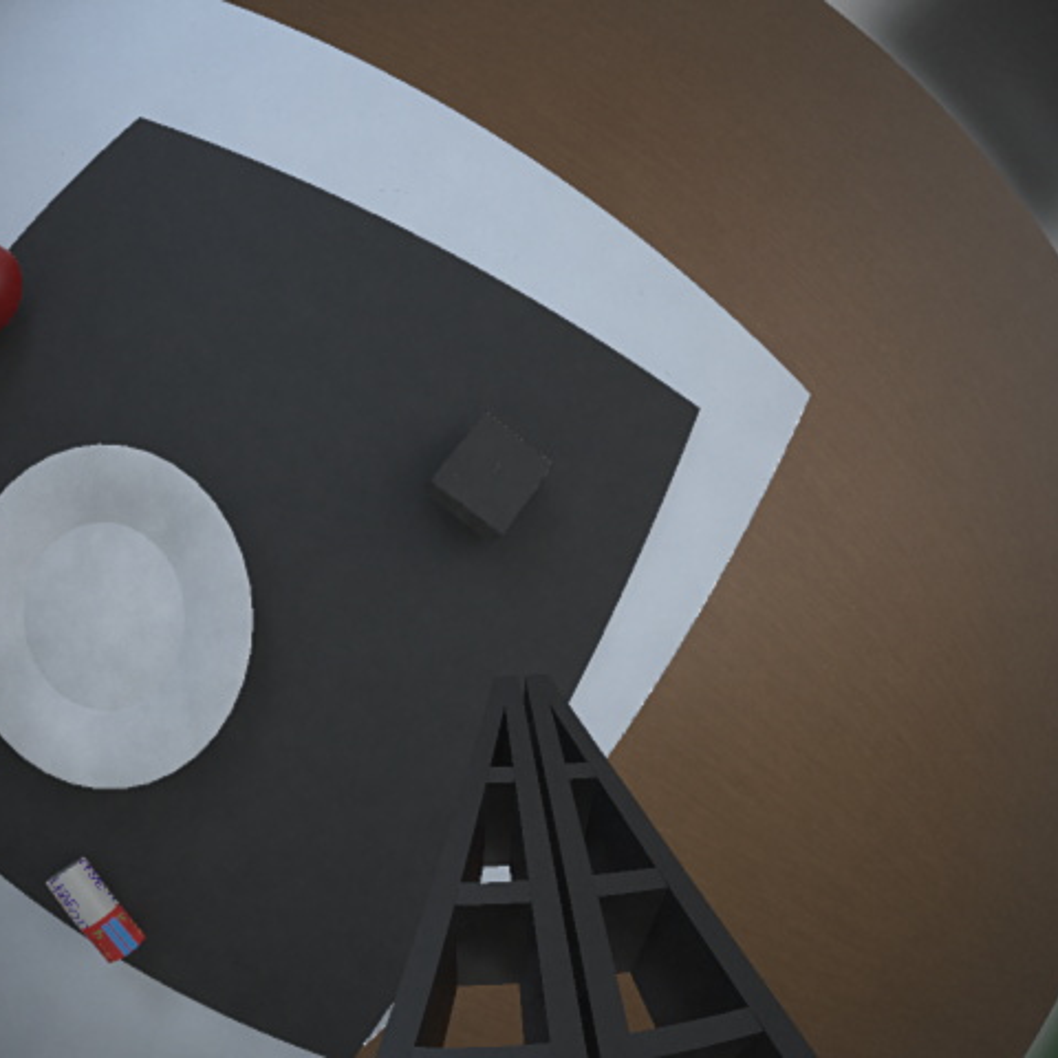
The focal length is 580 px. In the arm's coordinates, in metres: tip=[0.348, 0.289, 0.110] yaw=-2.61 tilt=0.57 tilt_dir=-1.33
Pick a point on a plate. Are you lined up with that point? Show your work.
Plate: at (104, 616)
Where the gripper would land: (411, 659)
Error right in the picture ≈ -0.149 m
Error up in the picture ≈ 0.018 m
Picture right, in the arm's axes = (cos(yaw), sin(yaw)) = (cos(-2.61), sin(-2.61)) = (-0.862, -0.507)
Picture up, in the arm's axes = (-sin(yaw), cos(yaw)) = (0.507, -0.862)
Move = error right × picture right + error up × picture up = -0.149 × (-0.862, -0.507) + 0.018 × (0.507, -0.862) = (0.138, 0.060) m
Goal = tip + move = (0.348, 0.289) + (0.138, 0.060) = (0.486, 0.349) m
Length of the move = √(0.138² + 0.060²) = 0.150 m
Lined up (within 0.02 m)? 0.150 ≥ 0.02, so no
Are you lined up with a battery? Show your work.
Battery: at (95, 911)
Where the gripper would land: (411, 659)
Error right in the picture ≈ -0.158 m
Error up in the picture ≈ -0.126 m
Picture right, in the arm's axes = (cos(yaw), sin(yaw)) = (cos(-2.61), sin(-2.61)) = (-0.862, -0.507)
Picture up, in the arm's axes = (-sin(yaw), cos(yaw)) = (0.507, -0.862)
Move = error right × picture right + error up × picture up = -0.158 × (-0.862, -0.507) + (-0.126) × (0.507, -0.862) = (0.072, 0.189) m
Goal = tip + move = (0.348, 0.289) + (0.072, 0.189) = (0.420, 0.478) m
Length of the move = √(0.072² + 0.189²) = 0.202 m
Lined up (within 0.02 m)? 0.202 ≥ 0.02, so no
